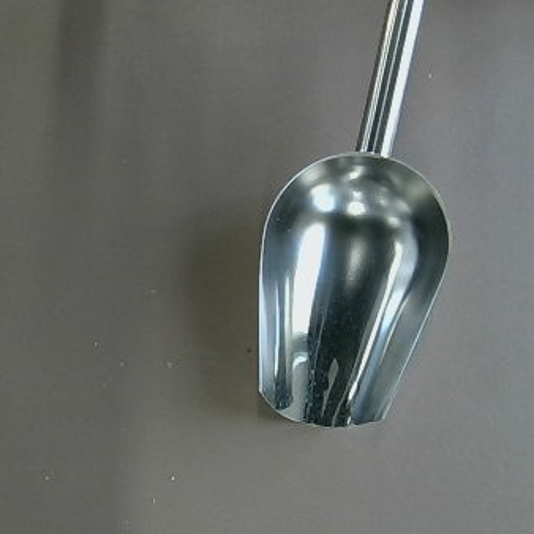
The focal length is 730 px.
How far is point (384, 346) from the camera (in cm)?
38.7
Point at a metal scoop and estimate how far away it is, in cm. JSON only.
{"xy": [354, 239], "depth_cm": 39.0}
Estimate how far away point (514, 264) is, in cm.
41.4
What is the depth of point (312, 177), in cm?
37.6
